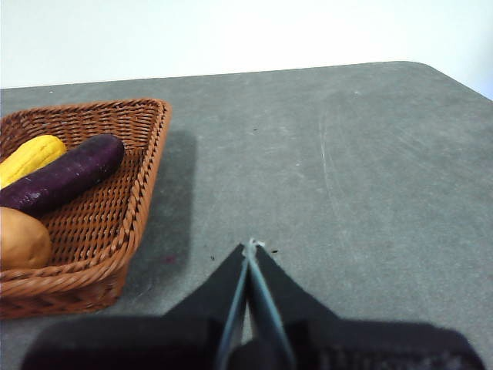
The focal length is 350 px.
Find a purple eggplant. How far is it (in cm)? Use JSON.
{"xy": [50, 186], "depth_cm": 30.6}
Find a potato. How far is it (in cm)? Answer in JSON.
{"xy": [26, 243], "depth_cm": 24.3}
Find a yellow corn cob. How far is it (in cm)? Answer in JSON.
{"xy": [41, 149], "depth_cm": 35.7}
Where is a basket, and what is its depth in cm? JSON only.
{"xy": [96, 230], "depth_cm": 31.0}
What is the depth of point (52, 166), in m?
0.32
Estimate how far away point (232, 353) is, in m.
0.09
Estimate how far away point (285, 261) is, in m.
0.29
